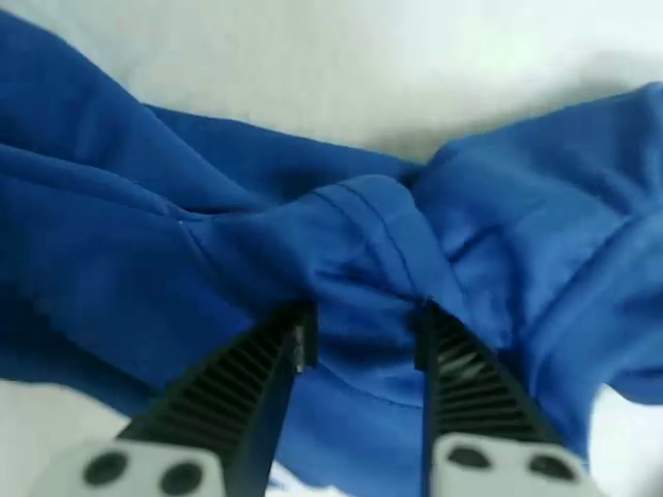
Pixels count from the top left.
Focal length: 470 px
Query: Say whether the spot at pixel (53, 317) is located less than 34 cm from the camera that shot this. Reply YES or NO.
Result: YES
Query: Depth-wise, which is further back, the spot at pixel (442, 462) or the spot at pixel (45, 84)? Tell me briefly.
Result: I think the spot at pixel (45, 84).
Query: Give the 3D distance separating the spot at pixel (45, 84) and the spot at pixel (53, 317). (Unit: centimeters) Roughly is fine. Tell me briefly.
Result: Roughly 7 cm.
Query: Work out how far the spot at pixel (86, 183) is from the camera's viewpoint. (Unit: centimeters) Roughly is fine. Tell me briefly.
Result: Looks like 14 cm.
Query: What is the depth value of the spot at pixel (410, 215), in centimeters? Roughly is fine. Tell me briefly.
Result: Estimated at 14 cm.
Query: How long would a straight line from the spot at pixel (442, 462) to the spot at pixel (86, 183) be, in centimeters? Roughly is fine. Tell me briefly.
Result: Just about 13 cm.
Query: Give me the range from the camera to the spot at pixel (113, 108). (Unit: centimeters) Roughly is fine. Tell me briefly.
Result: 14 cm or so.
Query: Is the spot at pixel (422, 82) less than 10 cm from the camera? Reply YES or NO.
Result: NO
